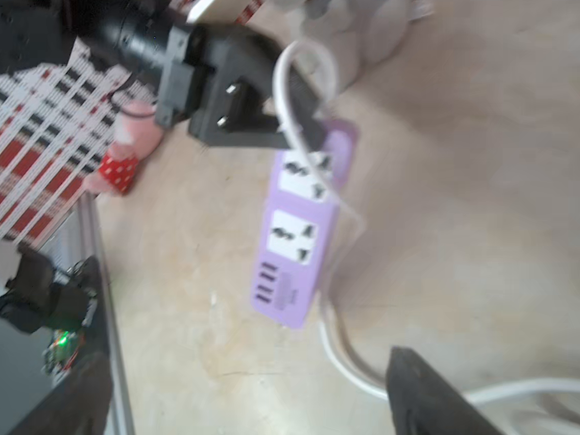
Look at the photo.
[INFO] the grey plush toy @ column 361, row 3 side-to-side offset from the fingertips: right by 5 in
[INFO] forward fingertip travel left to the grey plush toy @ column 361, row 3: 14 in
